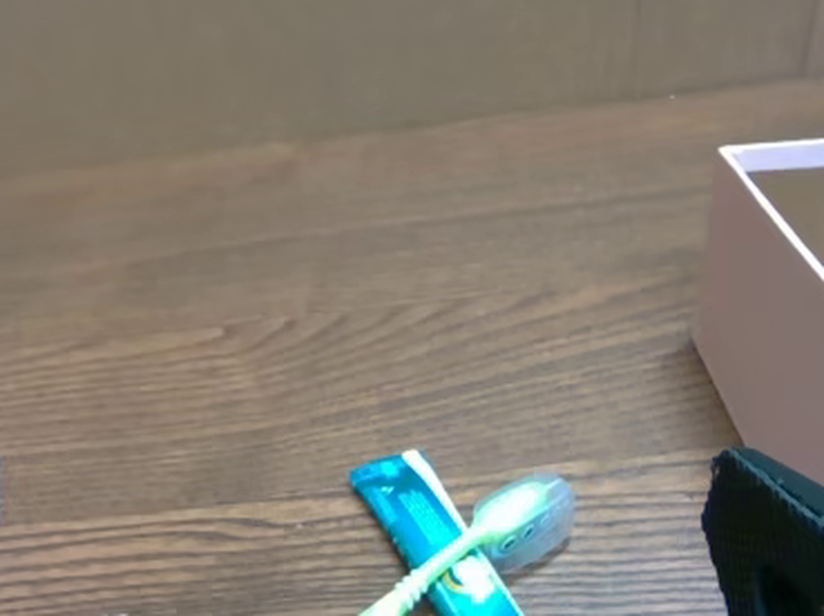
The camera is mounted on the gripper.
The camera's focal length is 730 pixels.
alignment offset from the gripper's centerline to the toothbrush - right by 6 cm and down by 14 cm
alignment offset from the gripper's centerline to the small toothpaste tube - right by 2 cm and down by 15 cm
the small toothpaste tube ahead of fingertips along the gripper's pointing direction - 14 cm
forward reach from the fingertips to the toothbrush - 12 cm
